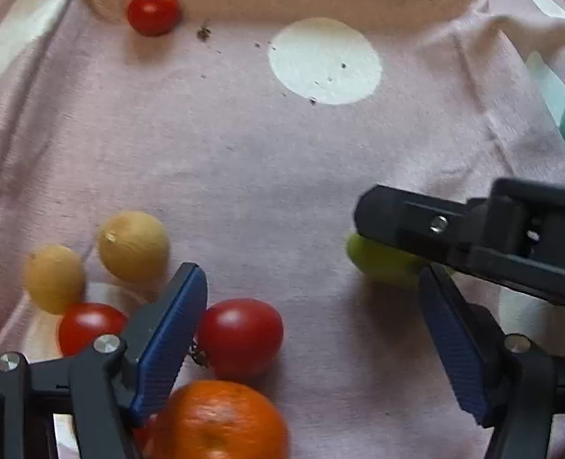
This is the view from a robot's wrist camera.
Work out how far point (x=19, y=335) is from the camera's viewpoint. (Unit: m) 0.113 meters
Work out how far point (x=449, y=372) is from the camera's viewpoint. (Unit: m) 0.086 meters
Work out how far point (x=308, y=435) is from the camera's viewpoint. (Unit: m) 0.122 meters
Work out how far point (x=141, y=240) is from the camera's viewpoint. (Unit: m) 0.122 meters
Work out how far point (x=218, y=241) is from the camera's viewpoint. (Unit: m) 0.147 meters
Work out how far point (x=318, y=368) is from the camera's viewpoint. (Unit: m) 0.133 meters
